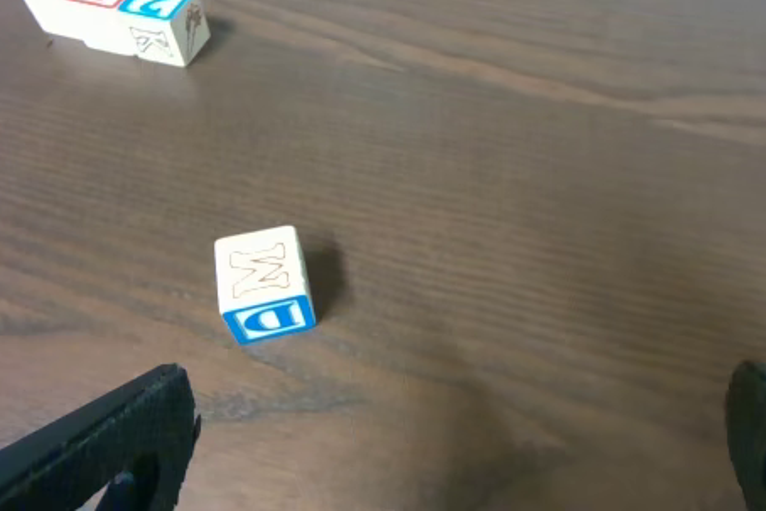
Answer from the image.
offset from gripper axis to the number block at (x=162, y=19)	Left 0.146 m / up 0.043 m.
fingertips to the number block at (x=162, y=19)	0.262 m.
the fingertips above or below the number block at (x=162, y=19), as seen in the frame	Below.
